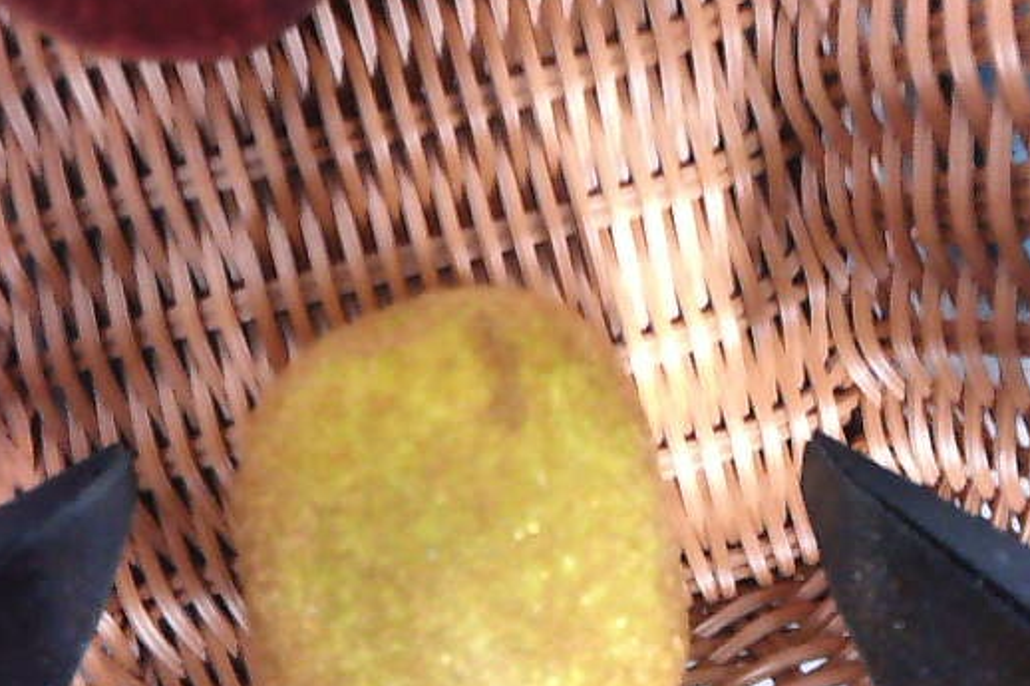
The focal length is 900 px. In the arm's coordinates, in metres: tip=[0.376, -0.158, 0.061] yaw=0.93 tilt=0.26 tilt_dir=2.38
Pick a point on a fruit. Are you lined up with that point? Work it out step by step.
Fruit: pixel (458, 515)
Where the gripper would land: (479, 463)
Gap right in the picture ~ -0.003 m
Gap up in the picture ~ 0.000 m
Picture right, in the arm's axes = (cos(yaw), sin(yaw)) = (cos(0.93), sin(0.93)) = (0.598, 0.802)
Picture up, in the arm's axes = (-sin(yaw), cos(yaw)) = (-0.802, 0.598)
Move = gap right * picture right + gap up * picture up = -0.003 * (0.598, 0.802) + 0.000 * (-0.802, 0.598) = (-0.002, -0.002) m
Target = tip + move = (0.376, -0.158) + (-0.002, -0.002) = (0.374, -0.160) m
Length of the move = sqrt((-0.002)**2 + (-0.002)**2) = 0.003 m
Lined up (within 0.02 m)? 0.003 < 0.02, so yes
